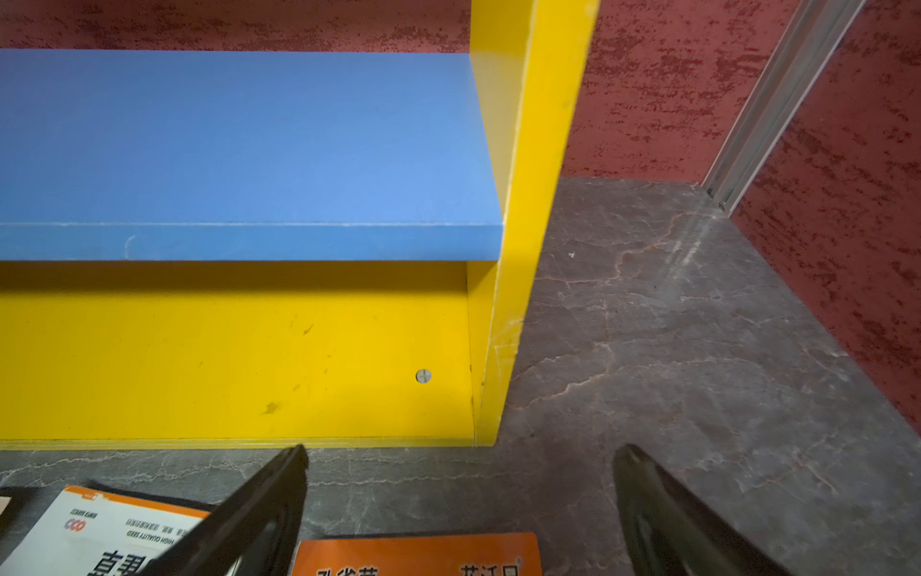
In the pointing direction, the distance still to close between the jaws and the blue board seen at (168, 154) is 6.1 centimetres.
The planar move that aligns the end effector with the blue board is 10.6 centimetres left and 7.4 centimetres up.
